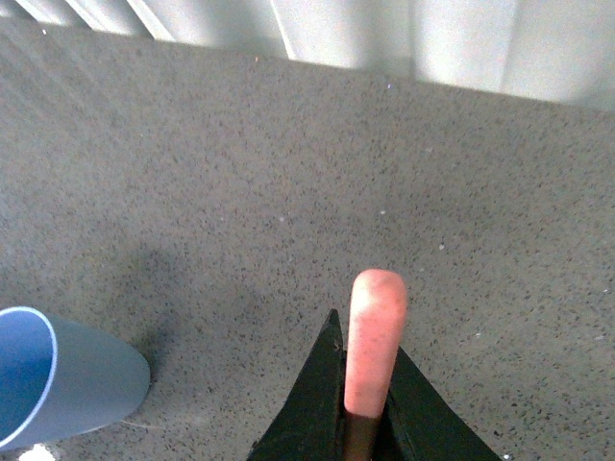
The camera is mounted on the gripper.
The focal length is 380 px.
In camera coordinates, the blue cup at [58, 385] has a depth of twenty-one centimetres.
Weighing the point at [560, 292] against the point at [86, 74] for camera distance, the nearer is the point at [560, 292].
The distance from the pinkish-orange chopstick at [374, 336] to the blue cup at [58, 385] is twenty-two centimetres.
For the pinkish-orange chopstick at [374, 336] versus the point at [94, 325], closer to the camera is the pinkish-orange chopstick at [374, 336].
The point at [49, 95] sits fifty-one centimetres from the camera.
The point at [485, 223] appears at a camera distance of twenty-nine centimetres.
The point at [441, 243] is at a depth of twenty-nine centimetres.
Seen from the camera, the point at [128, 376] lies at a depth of twenty-seven centimetres.
